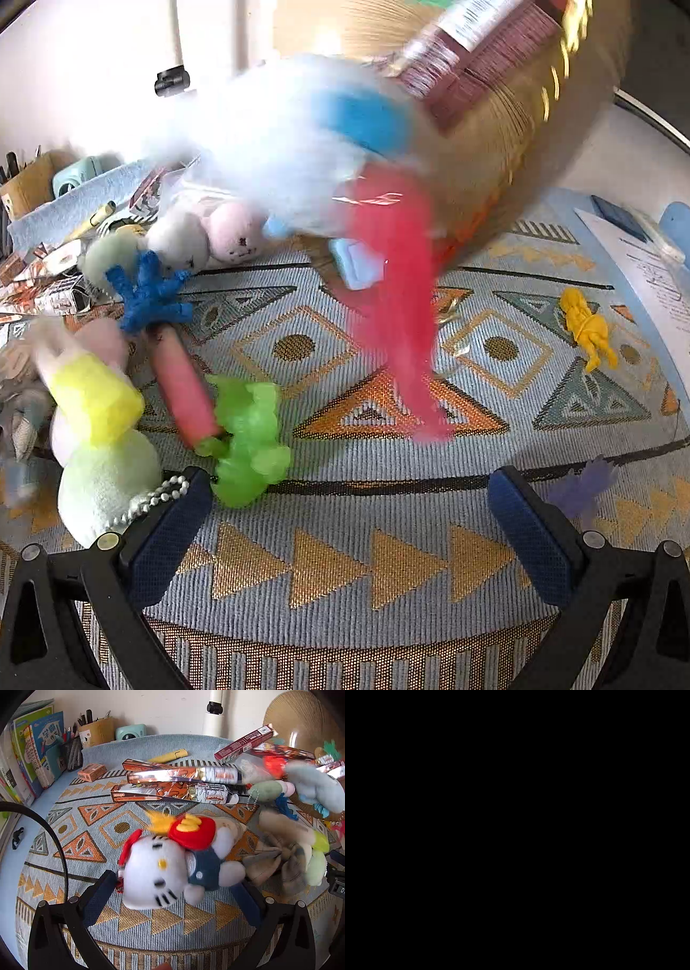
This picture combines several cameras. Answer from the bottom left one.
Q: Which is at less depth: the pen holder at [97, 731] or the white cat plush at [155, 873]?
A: white cat plush
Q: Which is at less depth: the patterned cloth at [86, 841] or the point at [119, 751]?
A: patterned cloth at [86, 841]
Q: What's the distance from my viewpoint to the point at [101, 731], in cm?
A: 20.0
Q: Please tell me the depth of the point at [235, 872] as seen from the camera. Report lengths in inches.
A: 3.2
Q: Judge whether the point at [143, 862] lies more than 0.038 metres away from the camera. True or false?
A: True
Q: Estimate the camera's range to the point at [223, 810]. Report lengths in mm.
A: 159
